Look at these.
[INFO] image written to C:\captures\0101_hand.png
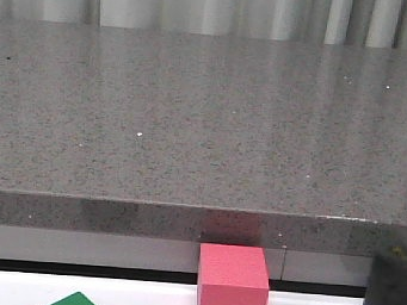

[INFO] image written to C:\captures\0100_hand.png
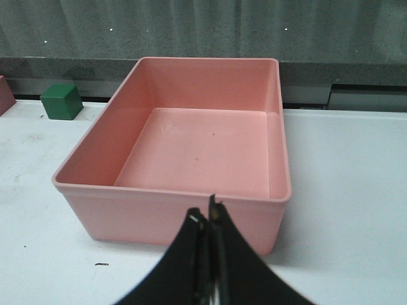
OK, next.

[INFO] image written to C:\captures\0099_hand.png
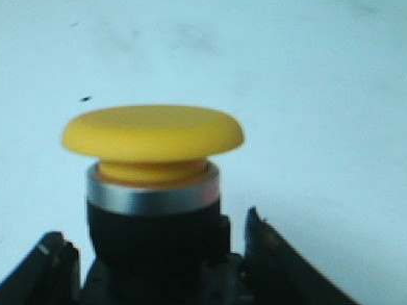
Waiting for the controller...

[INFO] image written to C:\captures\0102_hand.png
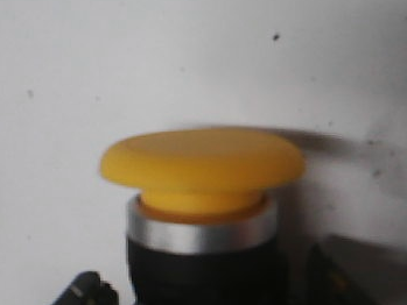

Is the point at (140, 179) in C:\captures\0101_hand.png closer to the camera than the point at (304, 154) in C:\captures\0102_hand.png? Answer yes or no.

no

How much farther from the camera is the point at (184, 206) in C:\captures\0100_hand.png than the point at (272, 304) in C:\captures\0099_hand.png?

0.225 m

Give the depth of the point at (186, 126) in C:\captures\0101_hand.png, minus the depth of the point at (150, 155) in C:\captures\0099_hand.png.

0.624 m

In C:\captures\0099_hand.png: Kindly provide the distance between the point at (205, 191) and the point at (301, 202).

0.229 m

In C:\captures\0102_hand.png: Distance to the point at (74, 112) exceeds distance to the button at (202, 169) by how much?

0.049 m

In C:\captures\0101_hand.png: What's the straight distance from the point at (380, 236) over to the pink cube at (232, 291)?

0.160 m

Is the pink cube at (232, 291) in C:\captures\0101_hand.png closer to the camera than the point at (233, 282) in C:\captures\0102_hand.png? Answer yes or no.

no

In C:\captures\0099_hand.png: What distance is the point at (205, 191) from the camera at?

0.104 m

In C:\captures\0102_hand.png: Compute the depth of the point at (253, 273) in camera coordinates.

0.105 m

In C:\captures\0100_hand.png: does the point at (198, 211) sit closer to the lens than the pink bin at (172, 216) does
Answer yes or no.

yes

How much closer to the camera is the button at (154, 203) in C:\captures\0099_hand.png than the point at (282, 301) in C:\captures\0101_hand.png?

0.492 m

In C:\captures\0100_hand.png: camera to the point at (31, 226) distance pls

0.402 m

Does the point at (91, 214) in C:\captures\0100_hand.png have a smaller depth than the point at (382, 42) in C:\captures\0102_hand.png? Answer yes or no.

no

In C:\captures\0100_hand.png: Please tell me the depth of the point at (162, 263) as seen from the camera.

0.078 m

